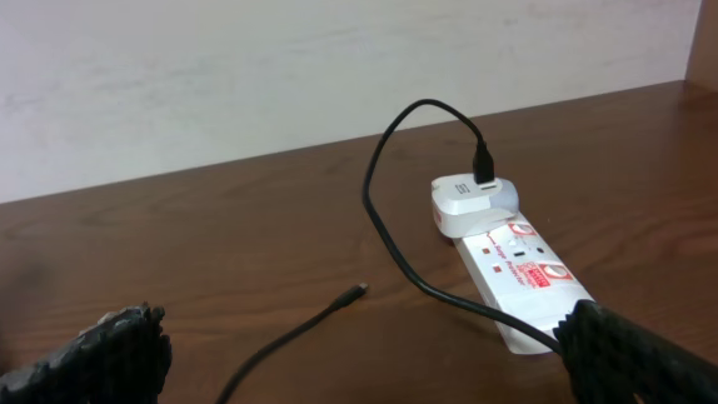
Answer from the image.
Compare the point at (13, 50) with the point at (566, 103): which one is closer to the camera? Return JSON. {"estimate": "point at (13, 50)"}
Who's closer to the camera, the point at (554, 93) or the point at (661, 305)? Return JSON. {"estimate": "point at (661, 305)"}
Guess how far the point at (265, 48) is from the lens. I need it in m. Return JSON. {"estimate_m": 0.535}
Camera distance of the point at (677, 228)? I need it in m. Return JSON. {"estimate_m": 0.350}
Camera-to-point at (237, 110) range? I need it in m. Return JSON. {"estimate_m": 0.573}
